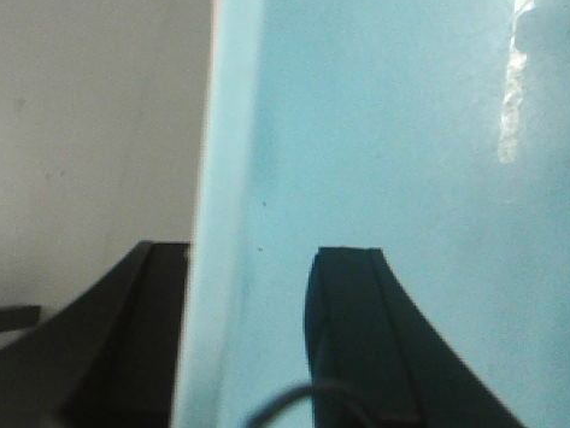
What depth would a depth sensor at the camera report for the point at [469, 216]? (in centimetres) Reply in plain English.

Maybe 22.3 cm.

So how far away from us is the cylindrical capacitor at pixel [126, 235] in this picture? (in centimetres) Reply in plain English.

I can't see the cylindrical capacitor here.

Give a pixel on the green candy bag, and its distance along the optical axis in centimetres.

The camera can't see the green candy bag from here.

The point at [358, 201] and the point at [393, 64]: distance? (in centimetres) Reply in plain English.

Close to 5.2 cm.

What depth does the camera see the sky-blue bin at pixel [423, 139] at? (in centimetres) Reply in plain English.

Roughly 21.8 cm from the viewpoint.

